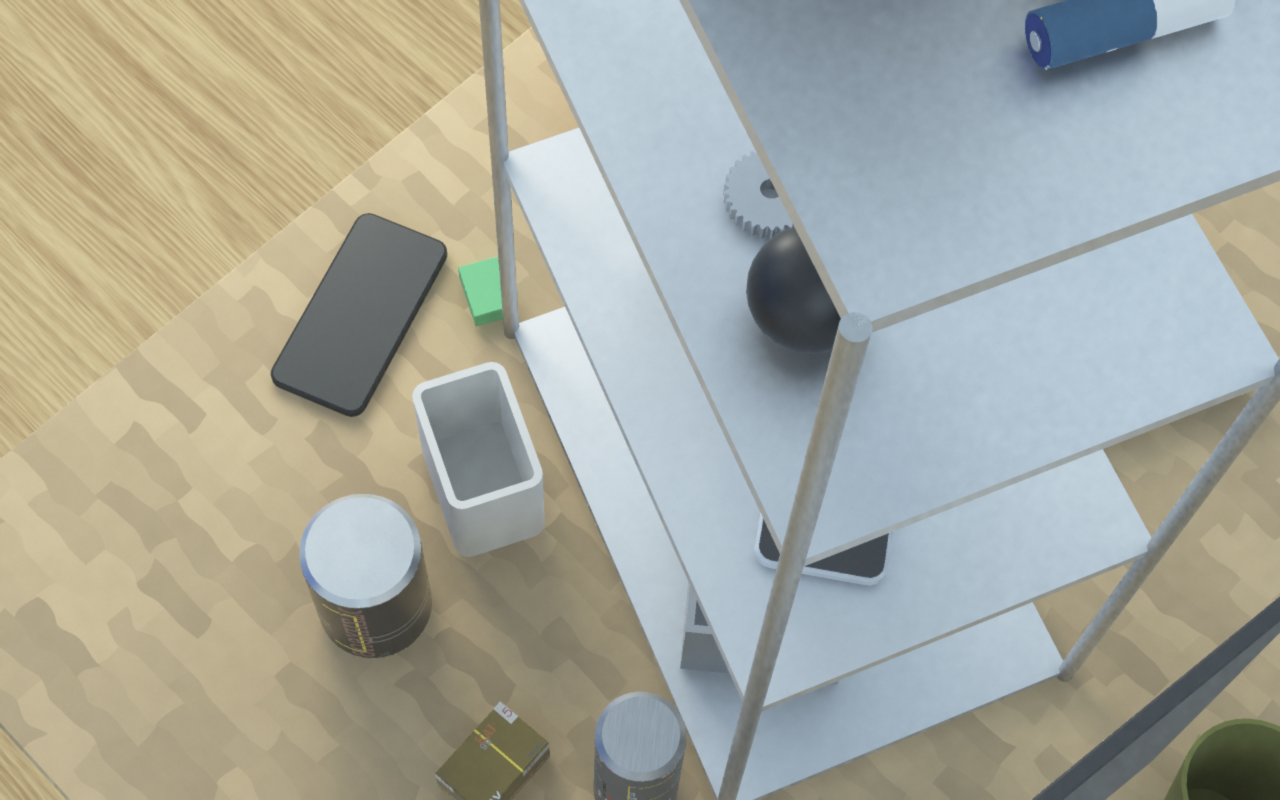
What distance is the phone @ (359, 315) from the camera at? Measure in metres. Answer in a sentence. I'd estimate 1.43 m.
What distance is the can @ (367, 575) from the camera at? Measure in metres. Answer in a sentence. I'd estimate 1.25 m.
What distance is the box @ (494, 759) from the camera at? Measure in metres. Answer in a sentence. I'd estimate 1.28 m.
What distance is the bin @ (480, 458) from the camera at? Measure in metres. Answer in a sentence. I'd estimate 1.40 m.
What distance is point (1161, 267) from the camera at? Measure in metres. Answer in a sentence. I'd estimate 0.95 m.
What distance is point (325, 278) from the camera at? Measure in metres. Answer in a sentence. I'd estimate 1.45 m.
